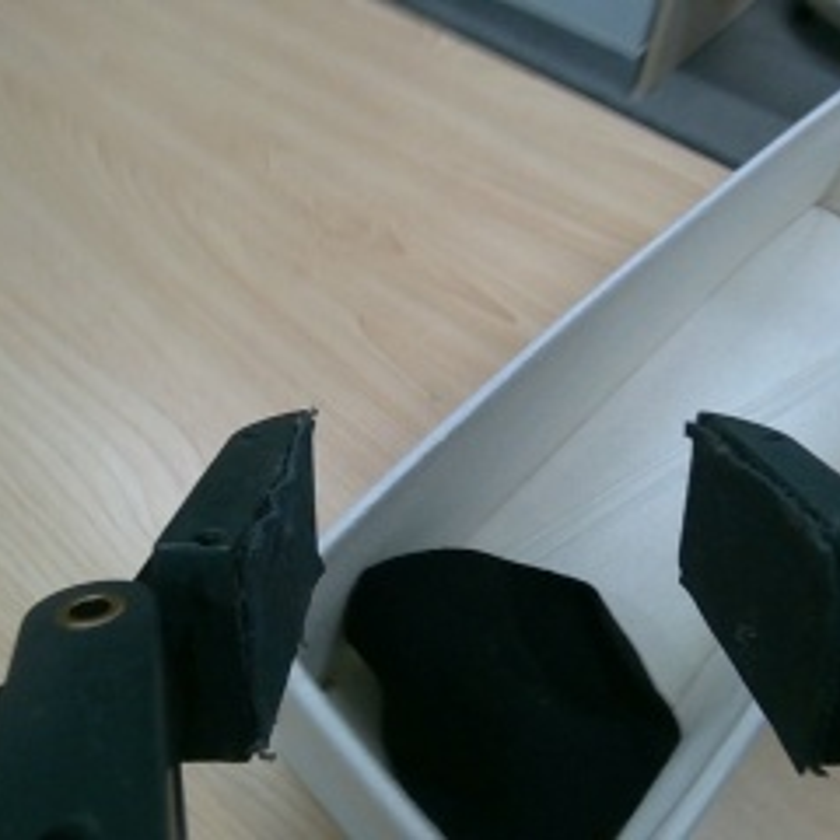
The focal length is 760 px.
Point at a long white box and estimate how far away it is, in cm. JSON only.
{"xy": [817, 313], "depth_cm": 38.1}
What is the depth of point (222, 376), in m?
0.34
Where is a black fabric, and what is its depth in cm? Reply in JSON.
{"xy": [526, 722], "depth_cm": 22.6}
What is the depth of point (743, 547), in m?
0.09
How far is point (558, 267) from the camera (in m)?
0.39
